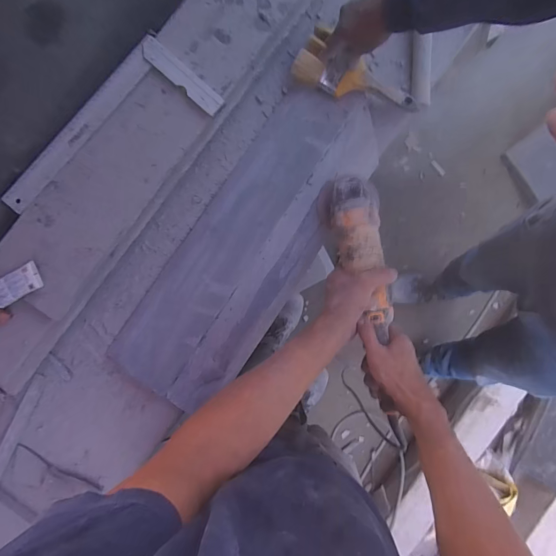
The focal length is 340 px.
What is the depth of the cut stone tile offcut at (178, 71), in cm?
55.2
